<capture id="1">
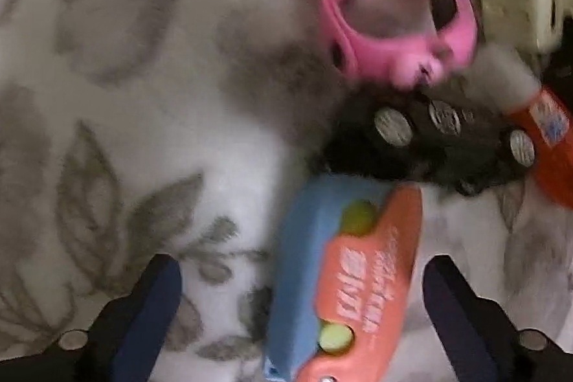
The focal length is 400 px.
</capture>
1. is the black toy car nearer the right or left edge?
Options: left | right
right
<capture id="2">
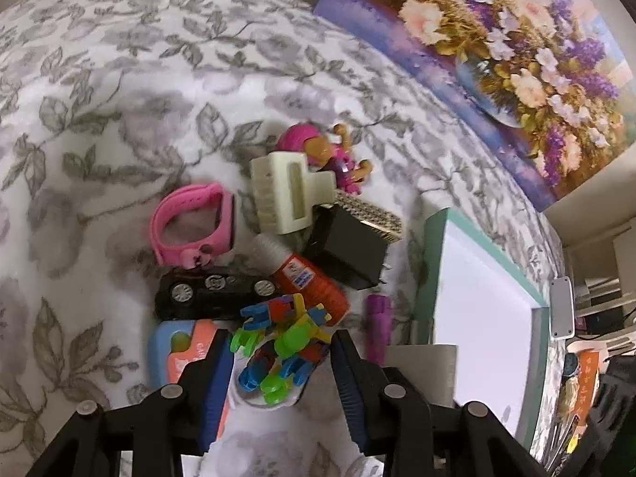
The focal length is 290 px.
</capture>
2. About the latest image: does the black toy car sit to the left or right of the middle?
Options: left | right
left
